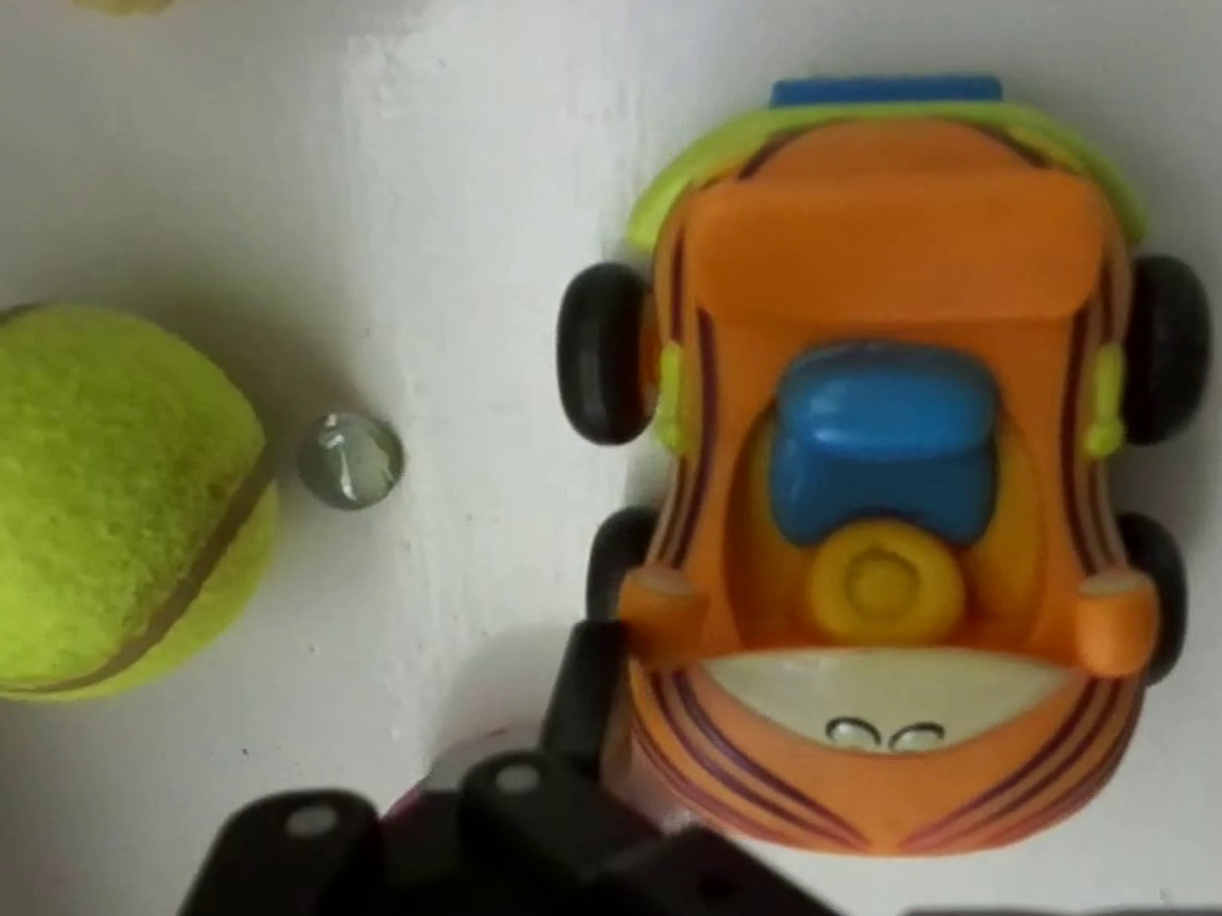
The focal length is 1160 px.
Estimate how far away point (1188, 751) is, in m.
0.22
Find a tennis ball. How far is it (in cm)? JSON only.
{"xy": [46, 503], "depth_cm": 16.0}
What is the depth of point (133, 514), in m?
0.17
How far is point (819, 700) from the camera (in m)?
0.15
